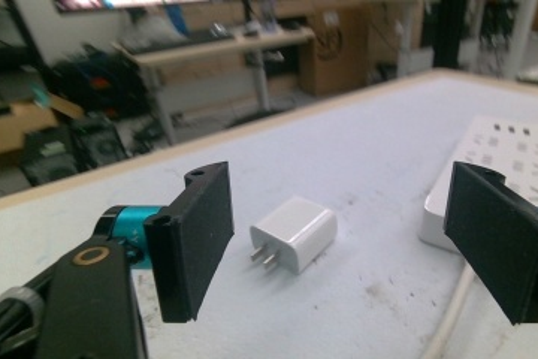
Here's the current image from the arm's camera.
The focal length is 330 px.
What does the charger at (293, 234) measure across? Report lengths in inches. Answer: 2.4
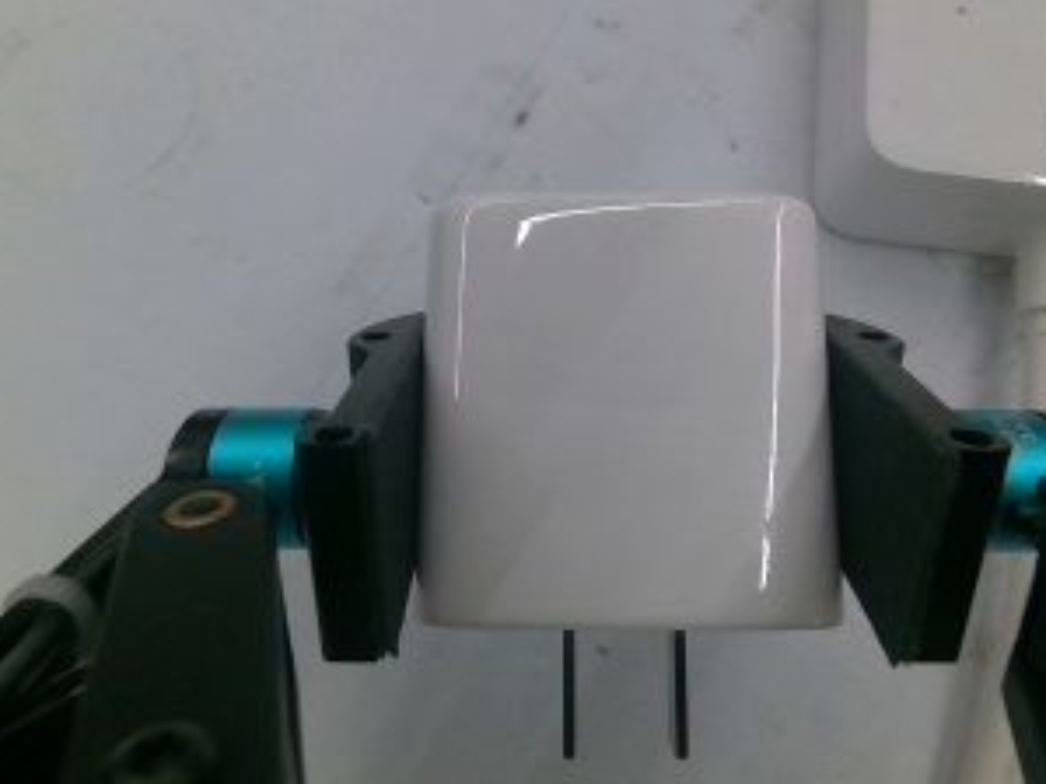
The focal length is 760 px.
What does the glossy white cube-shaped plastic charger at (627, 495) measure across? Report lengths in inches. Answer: 1.6
